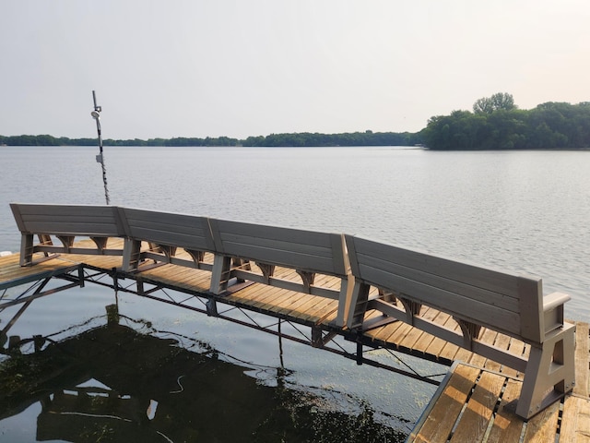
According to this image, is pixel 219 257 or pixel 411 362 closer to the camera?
pixel 219 257

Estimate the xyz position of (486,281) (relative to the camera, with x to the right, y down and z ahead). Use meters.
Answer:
(1.53, 0.48, 3.54)

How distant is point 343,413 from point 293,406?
0.68m

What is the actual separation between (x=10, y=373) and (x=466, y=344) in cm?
685

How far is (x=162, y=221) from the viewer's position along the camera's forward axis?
6.70 meters

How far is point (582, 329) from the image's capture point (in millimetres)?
5066

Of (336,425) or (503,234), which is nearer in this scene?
(336,425)

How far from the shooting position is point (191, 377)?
6.79m

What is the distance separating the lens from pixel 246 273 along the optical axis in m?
6.43

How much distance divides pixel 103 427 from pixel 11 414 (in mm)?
1389

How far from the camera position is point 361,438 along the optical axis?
17.6 feet

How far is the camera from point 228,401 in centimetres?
614

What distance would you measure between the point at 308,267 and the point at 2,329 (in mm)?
6968

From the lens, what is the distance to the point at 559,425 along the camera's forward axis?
3.39 metres

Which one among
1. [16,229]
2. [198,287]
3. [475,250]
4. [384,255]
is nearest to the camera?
[384,255]

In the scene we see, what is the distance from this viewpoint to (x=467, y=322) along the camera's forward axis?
4.10m

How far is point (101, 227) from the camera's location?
744cm

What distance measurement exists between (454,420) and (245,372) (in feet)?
13.9

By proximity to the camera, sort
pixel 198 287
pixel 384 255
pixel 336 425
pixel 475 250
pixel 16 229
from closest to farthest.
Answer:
pixel 384 255, pixel 336 425, pixel 198 287, pixel 475 250, pixel 16 229

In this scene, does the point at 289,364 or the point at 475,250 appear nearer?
the point at 289,364

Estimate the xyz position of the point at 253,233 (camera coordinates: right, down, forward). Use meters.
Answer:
(-0.53, 0.15, 5.72)

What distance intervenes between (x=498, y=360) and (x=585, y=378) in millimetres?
892

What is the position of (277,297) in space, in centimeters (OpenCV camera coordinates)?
(-24, 107, 625)
